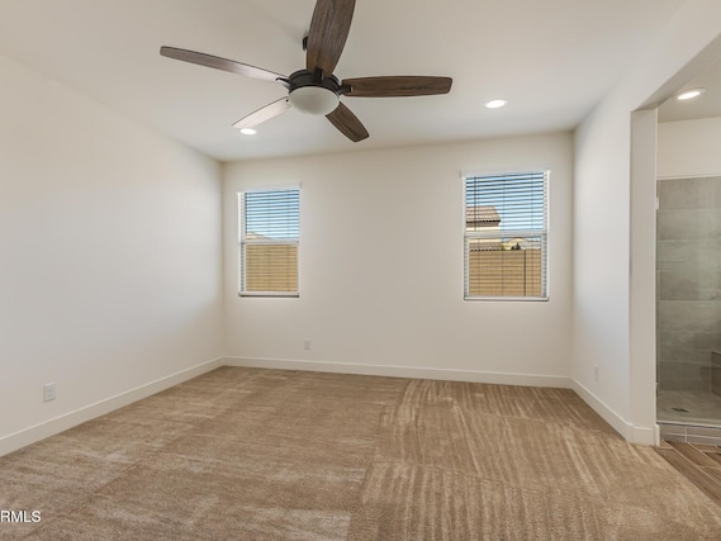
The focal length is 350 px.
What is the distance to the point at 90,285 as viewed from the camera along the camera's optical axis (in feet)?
9.45

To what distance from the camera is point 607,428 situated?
9.02 feet

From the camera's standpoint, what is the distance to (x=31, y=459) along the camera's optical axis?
2240 millimetres

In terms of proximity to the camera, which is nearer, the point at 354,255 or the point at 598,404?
the point at 598,404

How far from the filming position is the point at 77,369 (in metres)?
2.78

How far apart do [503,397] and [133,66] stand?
13.4 feet

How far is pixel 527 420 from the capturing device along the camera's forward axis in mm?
2912

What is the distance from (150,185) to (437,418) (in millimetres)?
3472

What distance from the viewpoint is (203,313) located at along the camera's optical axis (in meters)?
4.26

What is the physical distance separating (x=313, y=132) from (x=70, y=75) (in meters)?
1.93

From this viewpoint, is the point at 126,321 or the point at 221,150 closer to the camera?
the point at 126,321

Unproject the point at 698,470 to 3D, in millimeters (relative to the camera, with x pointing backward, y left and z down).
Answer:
(-2196, -2068, 1225)

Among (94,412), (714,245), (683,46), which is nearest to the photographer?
(683,46)

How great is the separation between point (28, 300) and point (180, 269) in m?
1.51

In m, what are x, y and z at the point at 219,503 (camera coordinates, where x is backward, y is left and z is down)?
(-1.84, 0.74, 1.22)

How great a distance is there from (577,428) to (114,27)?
13.5 feet

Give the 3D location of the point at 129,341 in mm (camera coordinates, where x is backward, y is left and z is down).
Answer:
(-3259, 2155, 662)

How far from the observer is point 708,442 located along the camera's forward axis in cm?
255

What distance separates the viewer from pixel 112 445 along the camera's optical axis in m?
2.44

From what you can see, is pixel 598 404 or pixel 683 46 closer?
pixel 683 46

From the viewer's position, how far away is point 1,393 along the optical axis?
2285mm

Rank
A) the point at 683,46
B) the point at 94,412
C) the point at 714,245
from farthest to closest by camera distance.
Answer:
the point at 714,245 > the point at 94,412 > the point at 683,46

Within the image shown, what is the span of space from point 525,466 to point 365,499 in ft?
3.45
